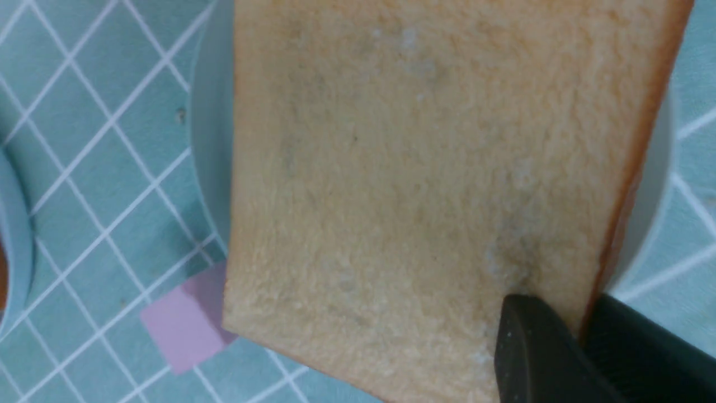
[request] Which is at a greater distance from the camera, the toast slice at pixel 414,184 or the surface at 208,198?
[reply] The surface at 208,198
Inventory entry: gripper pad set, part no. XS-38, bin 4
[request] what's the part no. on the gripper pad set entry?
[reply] XS-38
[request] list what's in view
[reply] bread-like slice, pale round dishes, pink block, black gripper tip, blue-green surface with white lines
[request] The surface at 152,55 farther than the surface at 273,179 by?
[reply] Around 93 mm
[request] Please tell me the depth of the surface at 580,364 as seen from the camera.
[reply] Around 85 mm
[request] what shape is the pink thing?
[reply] It's a small block that looks roughly square.
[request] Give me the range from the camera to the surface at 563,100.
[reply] Around 108 mm
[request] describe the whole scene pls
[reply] A slice of bread, or something that looks like one, is close to the camera by a black gripper tip and covers most of a pale round dish. Under it is a blue-green surface with a grid of white lines, with a small pink block lying on it. Part of another pale round dish shows at the left edge.
